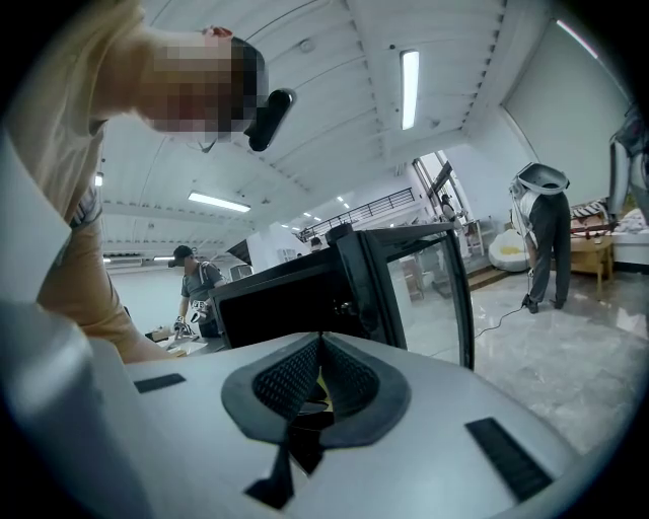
Tell me whether pixel [291, 168] is closer to the camera than the person at [194, 289].
Answer: No
From this vantage point, how far off is pixel [421, 149] (meters)?
Answer: About 2.44 metres
Is pixel [265, 221] out past 9.7 metres from the camera?
Answer: No
Depth to pixel [348, 163], please. Use meters.
Answer: About 2.82 metres
I want to know how far pixel [265, 221] is from the person at [194, 289]. Use meters.
Answer: About 3.00 metres
Estimate the camera's range to pixel [329, 147]. Use meters.
Answer: About 2.25 metres
Given pixel [294, 142] and pixel [195, 307], return the one closer to the camera.
Answer: Pixel [195, 307]
